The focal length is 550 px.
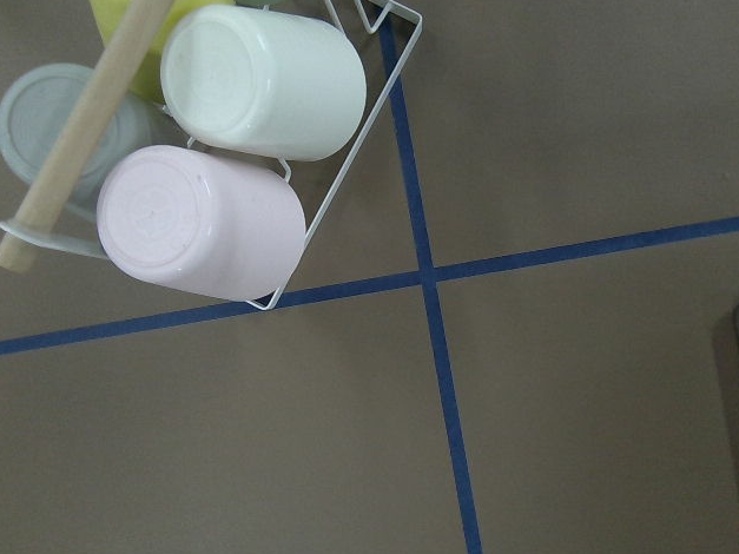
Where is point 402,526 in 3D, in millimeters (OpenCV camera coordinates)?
(22, 169, 370)

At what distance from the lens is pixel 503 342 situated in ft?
1.22

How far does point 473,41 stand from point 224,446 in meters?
0.33

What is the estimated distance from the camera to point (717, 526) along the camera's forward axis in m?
0.35

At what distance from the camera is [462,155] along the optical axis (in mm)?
379

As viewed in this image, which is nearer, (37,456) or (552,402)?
(552,402)

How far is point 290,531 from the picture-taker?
375 mm

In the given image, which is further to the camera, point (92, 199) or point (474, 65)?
point (474, 65)

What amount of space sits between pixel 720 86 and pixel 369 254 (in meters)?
0.26

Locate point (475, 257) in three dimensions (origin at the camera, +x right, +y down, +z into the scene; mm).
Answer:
(73, -13, 375)

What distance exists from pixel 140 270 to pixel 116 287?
187 mm

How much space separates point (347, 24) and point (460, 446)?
30.4 cm

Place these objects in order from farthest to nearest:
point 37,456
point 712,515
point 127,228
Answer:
1. point 37,456
2. point 712,515
3. point 127,228

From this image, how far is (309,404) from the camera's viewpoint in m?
0.38

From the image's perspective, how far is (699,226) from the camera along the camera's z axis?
365 millimetres

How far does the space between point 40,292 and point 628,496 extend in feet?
1.42

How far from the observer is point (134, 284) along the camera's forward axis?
39.1 cm

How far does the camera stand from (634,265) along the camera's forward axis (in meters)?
0.37

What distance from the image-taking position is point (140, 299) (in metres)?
0.39

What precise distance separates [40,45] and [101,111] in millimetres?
252

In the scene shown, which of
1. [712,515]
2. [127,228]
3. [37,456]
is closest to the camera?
[127,228]

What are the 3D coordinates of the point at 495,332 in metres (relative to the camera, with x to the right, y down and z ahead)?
(0.085, 0.038, 0.371)

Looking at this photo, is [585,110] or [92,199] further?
[585,110]
